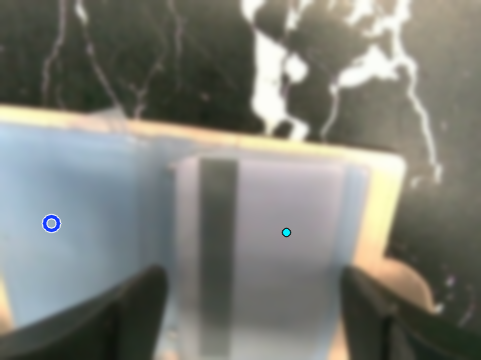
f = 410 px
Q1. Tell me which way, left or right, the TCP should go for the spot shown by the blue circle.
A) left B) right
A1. A

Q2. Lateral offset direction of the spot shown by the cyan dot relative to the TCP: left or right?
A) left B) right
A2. B

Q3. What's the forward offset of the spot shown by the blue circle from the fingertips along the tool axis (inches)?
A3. 0.6 inches

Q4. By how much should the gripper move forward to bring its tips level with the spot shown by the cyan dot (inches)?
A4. 0.5 inches

